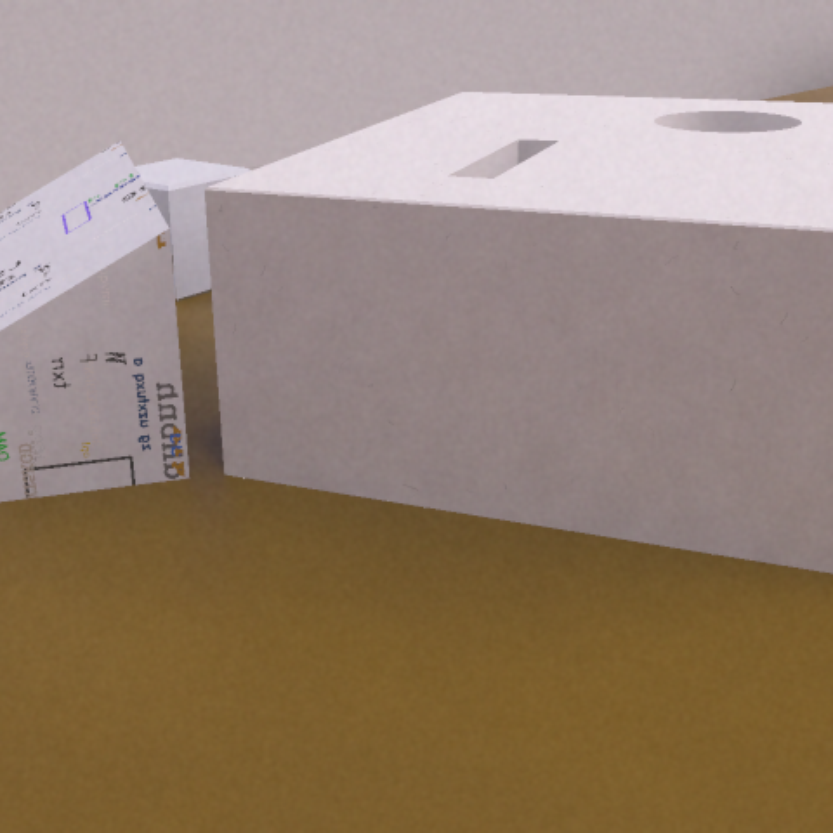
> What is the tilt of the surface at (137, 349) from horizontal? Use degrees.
90
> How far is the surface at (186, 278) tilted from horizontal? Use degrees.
90
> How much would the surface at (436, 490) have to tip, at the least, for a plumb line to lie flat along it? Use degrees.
0
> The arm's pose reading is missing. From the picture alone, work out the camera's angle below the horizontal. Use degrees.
21
